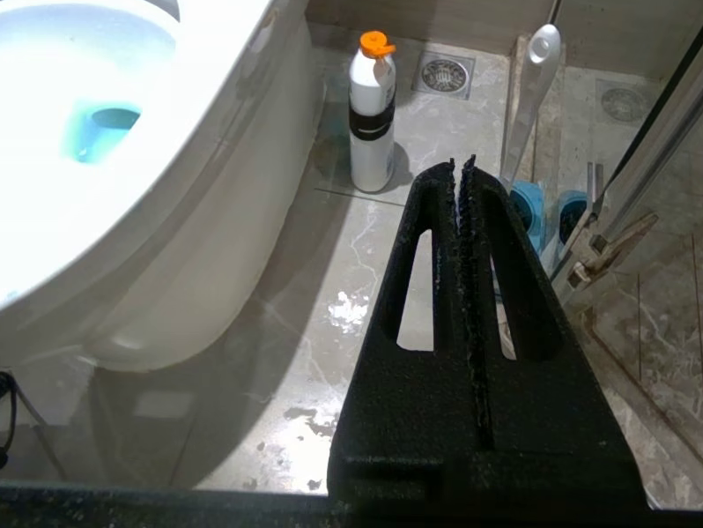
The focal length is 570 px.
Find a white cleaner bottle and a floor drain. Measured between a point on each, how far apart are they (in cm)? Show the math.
White cleaner bottle: pixel (371, 68), depth ≈ 67.6 cm
Floor drain: pixel (445, 70), depth ≈ 102.1 cm
Difference across the image ≈ 14.2 cm
Depth difference = 102.1 - 67.6 = 34.5 cm
Straight-line distance = √(difference across the image² + depth difference²) = √(14.2² + 34.5²) = 37.3 cm
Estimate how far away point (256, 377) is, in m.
0.719
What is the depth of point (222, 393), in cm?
70.8
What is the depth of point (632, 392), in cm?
71.0
